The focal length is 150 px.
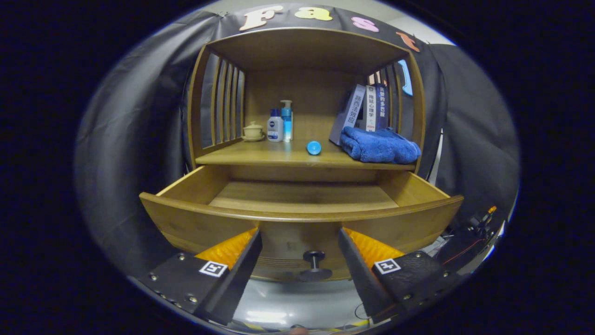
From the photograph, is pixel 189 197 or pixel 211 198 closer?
pixel 189 197

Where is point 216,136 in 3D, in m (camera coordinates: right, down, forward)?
(-0.250, -0.125, 0.384)

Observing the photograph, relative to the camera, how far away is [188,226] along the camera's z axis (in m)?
0.137

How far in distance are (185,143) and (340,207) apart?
790 mm

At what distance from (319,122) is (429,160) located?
867 millimetres

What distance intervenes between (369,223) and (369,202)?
9.21 inches

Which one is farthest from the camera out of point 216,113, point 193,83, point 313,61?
point 313,61

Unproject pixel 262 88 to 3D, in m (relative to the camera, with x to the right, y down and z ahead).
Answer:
(-0.168, -0.417, 0.539)

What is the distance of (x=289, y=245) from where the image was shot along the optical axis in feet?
0.463

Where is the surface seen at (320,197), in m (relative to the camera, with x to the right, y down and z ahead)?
(0.048, 0.066, 0.374)

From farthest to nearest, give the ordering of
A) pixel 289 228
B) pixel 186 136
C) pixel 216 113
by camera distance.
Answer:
pixel 186 136
pixel 216 113
pixel 289 228

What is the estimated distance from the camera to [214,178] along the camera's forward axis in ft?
1.120

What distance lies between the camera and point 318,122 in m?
0.603

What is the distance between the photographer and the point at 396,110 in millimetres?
355

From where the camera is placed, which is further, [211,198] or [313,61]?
[313,61]

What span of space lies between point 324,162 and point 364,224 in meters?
0.183

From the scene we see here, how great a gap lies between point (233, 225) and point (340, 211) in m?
0.236

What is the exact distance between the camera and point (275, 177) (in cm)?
44.7

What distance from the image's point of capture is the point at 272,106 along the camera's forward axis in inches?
22.65

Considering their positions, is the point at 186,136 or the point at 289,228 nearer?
the point at 289,228

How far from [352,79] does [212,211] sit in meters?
0.716

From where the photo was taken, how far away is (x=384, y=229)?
0.447 ft

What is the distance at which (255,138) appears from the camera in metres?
0.534
